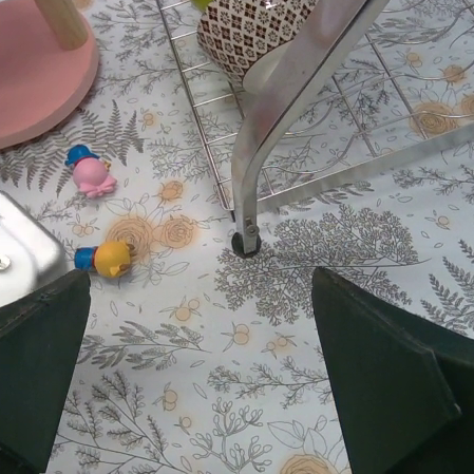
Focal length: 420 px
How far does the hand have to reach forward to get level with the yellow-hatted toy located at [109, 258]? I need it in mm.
roughly 102 mm
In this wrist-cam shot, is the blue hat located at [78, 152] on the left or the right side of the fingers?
left
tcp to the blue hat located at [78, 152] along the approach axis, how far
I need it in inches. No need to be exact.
roughly 8 in
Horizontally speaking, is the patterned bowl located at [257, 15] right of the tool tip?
yes
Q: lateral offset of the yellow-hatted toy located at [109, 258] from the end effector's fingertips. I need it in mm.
left 71 mm
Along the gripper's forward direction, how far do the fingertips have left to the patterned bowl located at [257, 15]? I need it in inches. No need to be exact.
roughly 8 in
